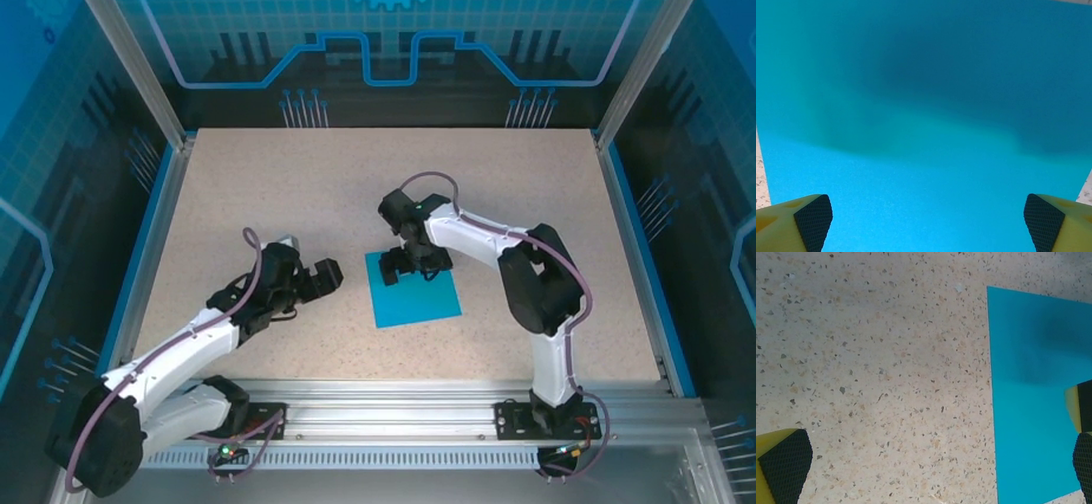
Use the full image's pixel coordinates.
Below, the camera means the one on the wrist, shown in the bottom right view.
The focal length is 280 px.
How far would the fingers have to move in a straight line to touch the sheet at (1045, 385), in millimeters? 195
